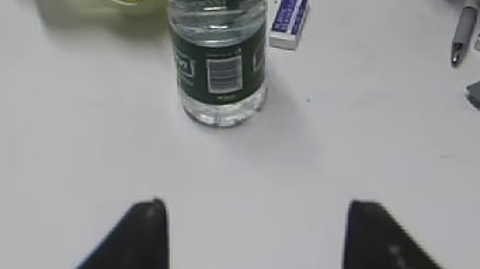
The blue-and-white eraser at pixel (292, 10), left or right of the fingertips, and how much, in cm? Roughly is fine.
Right 3 cm.
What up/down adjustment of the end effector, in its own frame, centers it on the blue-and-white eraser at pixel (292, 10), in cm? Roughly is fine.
Down 7 cm.
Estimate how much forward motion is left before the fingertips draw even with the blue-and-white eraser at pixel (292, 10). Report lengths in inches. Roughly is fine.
Approximately 15 in.
